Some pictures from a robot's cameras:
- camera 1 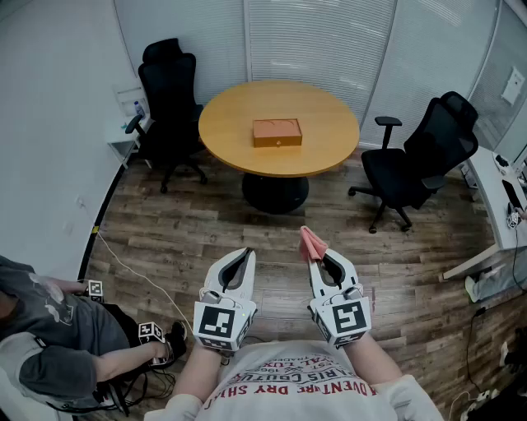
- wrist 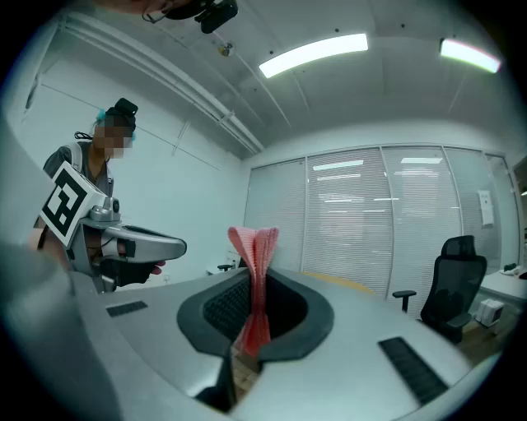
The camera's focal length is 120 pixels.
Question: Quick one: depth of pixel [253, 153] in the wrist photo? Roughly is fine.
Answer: Approx. 2.6 meters

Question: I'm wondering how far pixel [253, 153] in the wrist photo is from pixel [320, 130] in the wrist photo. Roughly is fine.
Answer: Approx. 1.4 meters

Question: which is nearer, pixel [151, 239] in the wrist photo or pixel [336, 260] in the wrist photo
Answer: Pixel [151, 239] in the wrist photo

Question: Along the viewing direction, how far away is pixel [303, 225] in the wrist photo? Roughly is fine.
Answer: Approx. 1.7 meters

